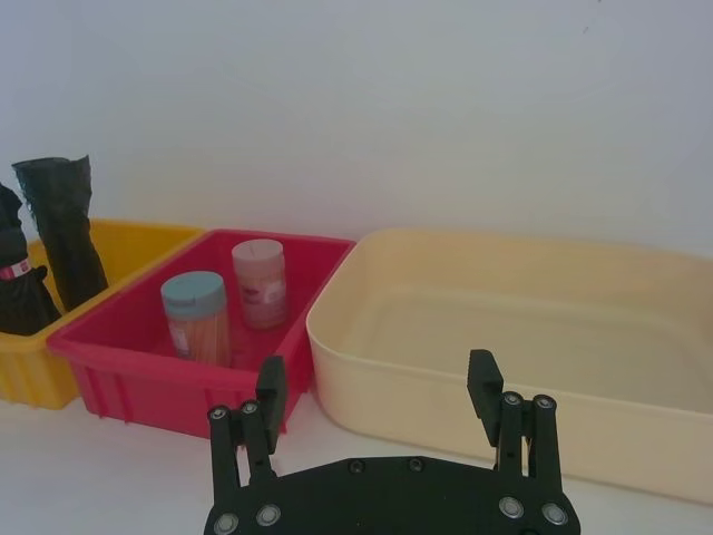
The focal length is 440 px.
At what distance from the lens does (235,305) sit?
1.514 feet

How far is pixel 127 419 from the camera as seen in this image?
330 mm

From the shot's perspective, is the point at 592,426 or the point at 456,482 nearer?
the point at 456,482

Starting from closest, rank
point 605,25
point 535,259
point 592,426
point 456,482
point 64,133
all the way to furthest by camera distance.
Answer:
point 456,482, point 592,426, point 605,25, point 535,259, point 64,133

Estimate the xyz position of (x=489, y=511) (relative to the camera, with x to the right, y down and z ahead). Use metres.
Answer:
(0.029, 0.055, 0.098)

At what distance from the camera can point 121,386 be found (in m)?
0.313

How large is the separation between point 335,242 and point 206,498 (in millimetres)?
272

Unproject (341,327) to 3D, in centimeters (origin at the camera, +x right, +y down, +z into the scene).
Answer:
(-1.6, 5.4, 40.0)

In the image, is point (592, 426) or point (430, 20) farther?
point (430, 20)

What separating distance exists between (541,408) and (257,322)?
32.5 centimetres

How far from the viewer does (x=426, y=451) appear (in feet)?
0.991

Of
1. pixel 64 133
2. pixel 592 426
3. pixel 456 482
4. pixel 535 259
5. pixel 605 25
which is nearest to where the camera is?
pixel 456 482

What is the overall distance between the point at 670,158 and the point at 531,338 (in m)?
0.214

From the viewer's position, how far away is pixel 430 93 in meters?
0.450

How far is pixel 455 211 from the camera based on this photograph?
1.639 ft

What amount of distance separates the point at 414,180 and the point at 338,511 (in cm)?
43.3

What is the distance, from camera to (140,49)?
50.6 cm

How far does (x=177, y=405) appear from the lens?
1.007ft

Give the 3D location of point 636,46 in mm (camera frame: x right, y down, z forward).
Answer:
(244, -194, 381)

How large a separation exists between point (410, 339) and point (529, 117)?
0.249 meters

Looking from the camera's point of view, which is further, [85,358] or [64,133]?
[64,133]

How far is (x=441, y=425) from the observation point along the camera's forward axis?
28.7 cm

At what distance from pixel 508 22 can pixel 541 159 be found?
134 millimetres
